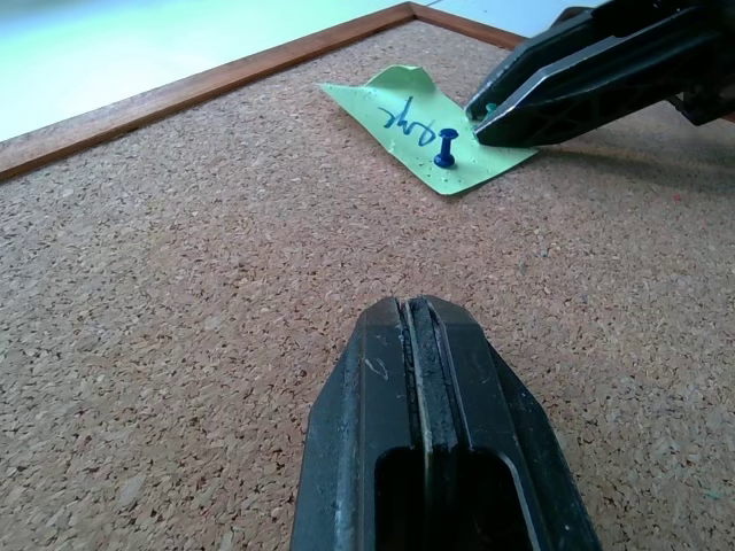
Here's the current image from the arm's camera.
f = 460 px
Please verify whether the lens is less than 50 millimeters from the spot at (236, 382). (yes/no)
No.
So how far away from us is the spot at (17, 373) in this picture? No need to be exact. Reply in plain English.
96 millimeters from the camera.
Tell me how far into the scene the spot at (302, 440) sits, measured from the camera. No need to be exact. Reply in plain English.
It's 90 millimeters away.
Looking at this photo, is the spot at (478, 411) or the spot at (605, 149) farther from where the picture was taken? Reply in plain English.
The spot at (605, 149) is the farther one.
The spot at (566, 346) and the spot at (729, 192): how much farther off is the second one? No need to be exact. Reply in plain English.
52 millimeters.
